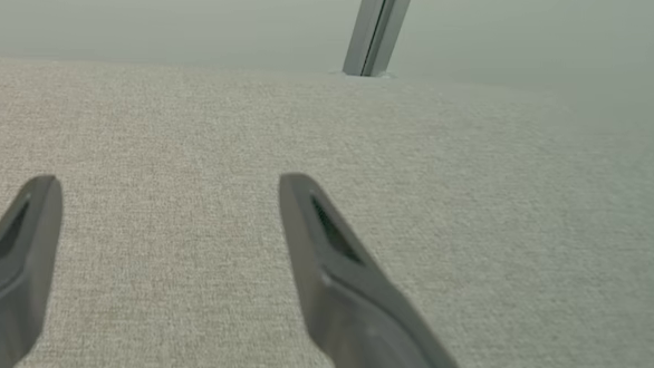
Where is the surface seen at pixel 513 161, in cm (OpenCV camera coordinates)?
(11.0, -1.5, 37.4)

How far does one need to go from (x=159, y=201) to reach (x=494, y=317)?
6.14 inches

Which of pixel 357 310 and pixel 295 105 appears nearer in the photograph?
pixel 357 310

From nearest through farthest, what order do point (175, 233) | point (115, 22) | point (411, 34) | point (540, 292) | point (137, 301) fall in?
point (137, 301), point (175, 233), point (540, 292), point (115, 22), point (411, 34)

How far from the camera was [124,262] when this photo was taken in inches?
8.88

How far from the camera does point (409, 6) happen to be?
76.2 cm

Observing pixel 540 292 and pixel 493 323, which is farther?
pixel 540 292

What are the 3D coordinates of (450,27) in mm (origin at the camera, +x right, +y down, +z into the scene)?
(161, -213, 795)

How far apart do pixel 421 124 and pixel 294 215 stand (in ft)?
1.014

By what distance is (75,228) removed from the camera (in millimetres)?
234

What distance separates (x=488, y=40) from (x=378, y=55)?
0.491ft

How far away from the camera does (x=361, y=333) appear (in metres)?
0.076

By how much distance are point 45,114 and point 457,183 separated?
0.246m

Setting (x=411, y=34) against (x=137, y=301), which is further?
(x=411, y=34)

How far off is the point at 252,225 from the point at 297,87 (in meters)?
0.186

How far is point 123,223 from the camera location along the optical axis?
244mm

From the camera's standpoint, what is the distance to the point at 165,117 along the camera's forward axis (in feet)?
1.099

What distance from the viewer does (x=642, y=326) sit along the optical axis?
275mm

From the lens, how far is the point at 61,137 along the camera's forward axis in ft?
0.949

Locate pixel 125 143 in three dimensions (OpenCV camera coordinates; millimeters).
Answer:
(-114, -23, 299)

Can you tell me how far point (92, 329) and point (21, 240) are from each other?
136 millimetres

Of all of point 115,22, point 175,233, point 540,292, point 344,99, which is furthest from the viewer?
point 115,22

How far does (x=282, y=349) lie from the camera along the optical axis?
215 mm
